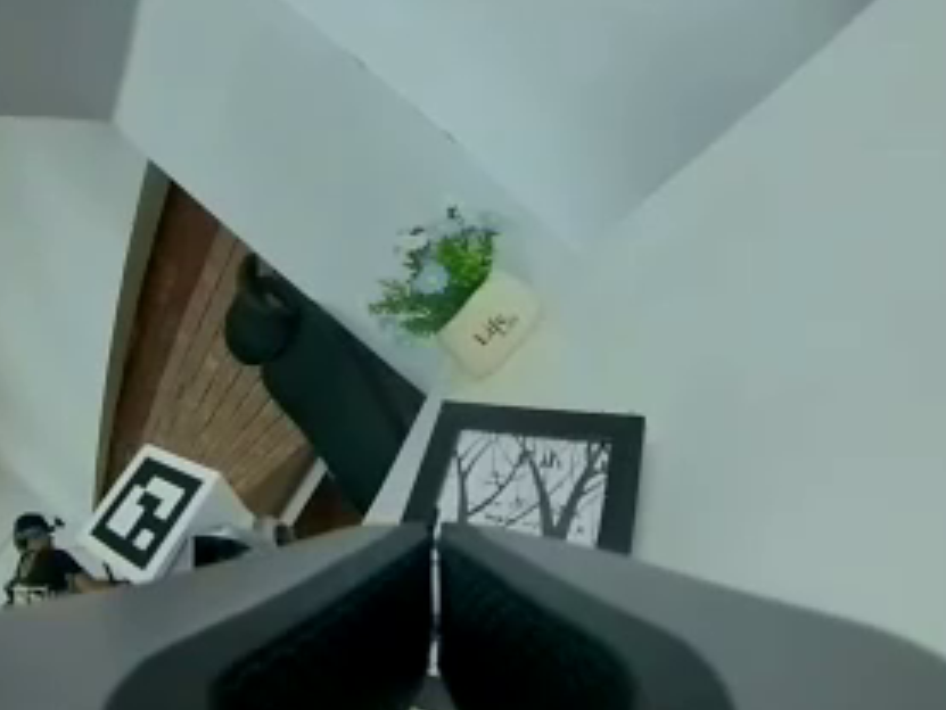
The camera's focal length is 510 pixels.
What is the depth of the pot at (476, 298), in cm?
56.9
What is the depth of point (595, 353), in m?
0.415
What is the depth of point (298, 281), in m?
0.846
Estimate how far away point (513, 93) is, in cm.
72.4
